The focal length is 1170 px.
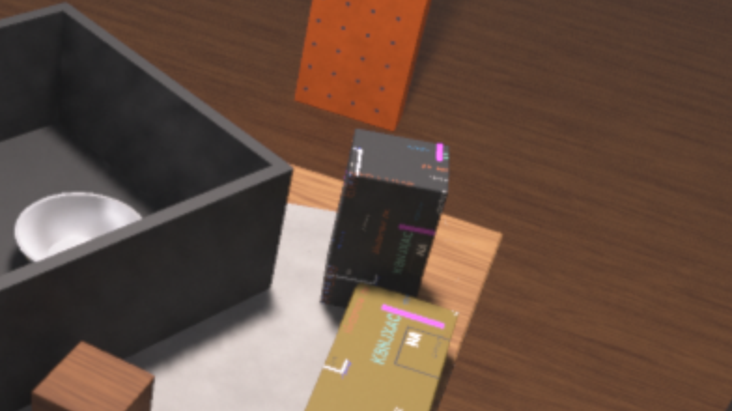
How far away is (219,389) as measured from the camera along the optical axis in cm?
85.8

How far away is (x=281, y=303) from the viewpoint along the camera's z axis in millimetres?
951

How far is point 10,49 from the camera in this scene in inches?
39.59

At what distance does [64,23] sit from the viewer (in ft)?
3.391

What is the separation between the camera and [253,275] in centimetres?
93.4

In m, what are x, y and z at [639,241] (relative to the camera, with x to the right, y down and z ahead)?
(0.584, 0.081, 2.612)

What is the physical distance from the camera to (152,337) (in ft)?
2.872

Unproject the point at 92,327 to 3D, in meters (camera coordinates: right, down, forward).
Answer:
(-0.193, 0.086, 0.814)

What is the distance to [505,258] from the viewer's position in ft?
8.101

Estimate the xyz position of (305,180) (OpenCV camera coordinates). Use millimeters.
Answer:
(-57, -24, 1101)

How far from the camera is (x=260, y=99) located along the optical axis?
2.797 metres

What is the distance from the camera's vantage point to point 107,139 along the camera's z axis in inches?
41.16
